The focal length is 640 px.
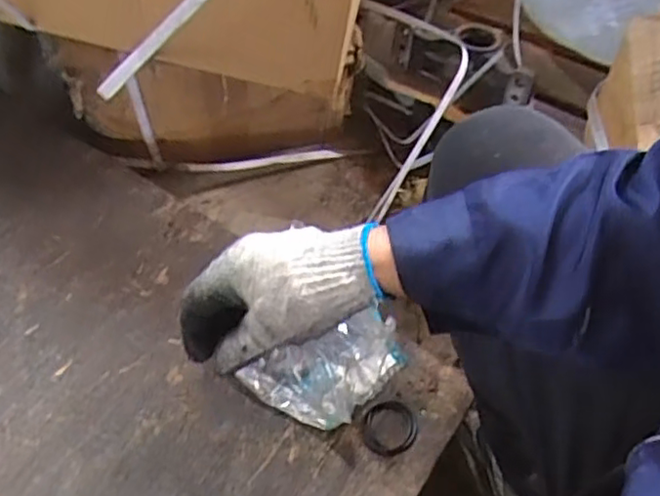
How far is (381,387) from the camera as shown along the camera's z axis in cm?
70.2

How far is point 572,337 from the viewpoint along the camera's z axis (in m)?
0.361

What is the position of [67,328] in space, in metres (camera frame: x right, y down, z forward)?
(-0.303, 0.093, 0.739)

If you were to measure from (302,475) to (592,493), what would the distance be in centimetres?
33.5

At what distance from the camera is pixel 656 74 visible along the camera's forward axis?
802mm

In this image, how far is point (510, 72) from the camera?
40.79 inches

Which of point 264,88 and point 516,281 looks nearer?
point 516,281

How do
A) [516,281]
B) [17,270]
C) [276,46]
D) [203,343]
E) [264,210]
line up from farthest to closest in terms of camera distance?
[264,210], [276,46], [17,270], [203,343], [516,281]

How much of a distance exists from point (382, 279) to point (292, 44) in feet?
1.841

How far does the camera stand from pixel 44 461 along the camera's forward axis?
2.095ft

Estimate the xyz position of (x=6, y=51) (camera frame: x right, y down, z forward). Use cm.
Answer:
(-61.4, -37.3, 121.3)

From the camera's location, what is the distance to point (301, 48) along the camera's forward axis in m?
0.856

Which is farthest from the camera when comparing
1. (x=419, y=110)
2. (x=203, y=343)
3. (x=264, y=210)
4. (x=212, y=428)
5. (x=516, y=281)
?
(x=419, y=110)

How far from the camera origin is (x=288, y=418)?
2.216ft

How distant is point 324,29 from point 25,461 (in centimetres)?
61.7

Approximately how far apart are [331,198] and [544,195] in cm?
73.7

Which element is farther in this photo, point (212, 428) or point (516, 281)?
point (212, 428)

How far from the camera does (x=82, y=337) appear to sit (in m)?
0.732

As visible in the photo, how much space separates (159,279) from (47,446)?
0.753 feet

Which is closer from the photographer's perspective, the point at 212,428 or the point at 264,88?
the point at 212,428

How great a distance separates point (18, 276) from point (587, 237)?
676 millimetres

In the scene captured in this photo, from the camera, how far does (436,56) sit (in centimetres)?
114.3

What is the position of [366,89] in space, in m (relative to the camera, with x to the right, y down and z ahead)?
(0.074, -0.323, 1.299)
